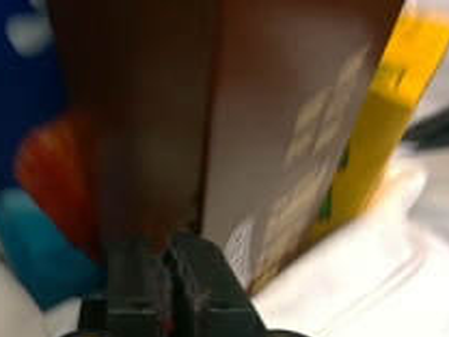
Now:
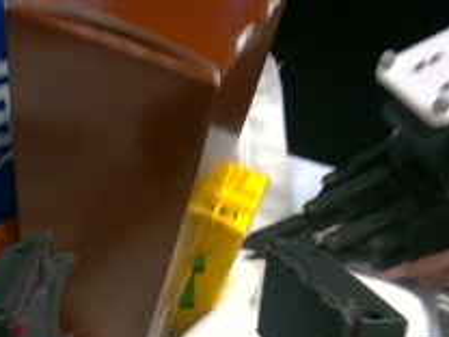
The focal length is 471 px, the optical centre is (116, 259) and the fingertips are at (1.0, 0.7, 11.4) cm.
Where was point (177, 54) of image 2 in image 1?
out of view
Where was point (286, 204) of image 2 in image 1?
out of view
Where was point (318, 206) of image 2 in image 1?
out of view
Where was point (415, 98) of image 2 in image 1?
out of view
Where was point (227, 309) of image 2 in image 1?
[371, 222]
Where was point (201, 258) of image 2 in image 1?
[346, 147]
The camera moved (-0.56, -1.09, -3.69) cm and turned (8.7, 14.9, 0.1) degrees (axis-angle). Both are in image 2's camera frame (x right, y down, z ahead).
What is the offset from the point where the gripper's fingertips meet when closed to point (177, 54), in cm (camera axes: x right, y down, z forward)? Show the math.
In image 1: out of view, so can't triangulate
Depth by eye ≈ 9.7 cm
Right of the camera = (x - centre x) × depth / focal length = (177 - 116) × 9.7 / 471 = 1.3 cm
Down from the camera = (y - centre y) × depth / focal length = (54 - 259) × 9.7 / 471 = -4.2 cm
From the fingertips = (right, down, depth) - fingertips = (1.3, -4.2, 9.7) - (1.0, 0.7, 11.4) = (0.3, -4.9, -1.7) cm
Would the fingertips close on that exact spot? no
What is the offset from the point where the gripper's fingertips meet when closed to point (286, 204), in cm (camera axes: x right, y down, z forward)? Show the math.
In image 1: out of view, so can't triangulate
Depth by eye ≈ 30.1 cm
Right of the camera = (x - centre x) × depth / focal length = (286 - 116) × 30.1 / 471 = 10.9 cm
Down from the camera = (y - centre y) × depth / focal length = (204 - 259) × 30.1 / 471 = -3.5 cm
From the fingertips = (right, down, depth) - fingertips = (10.9, -3.5, 30.1) - (1.0, 0.7, 11.4) = (9.9, -4.2, 18.7) cm
Would the fingertips close on that exact spot? no
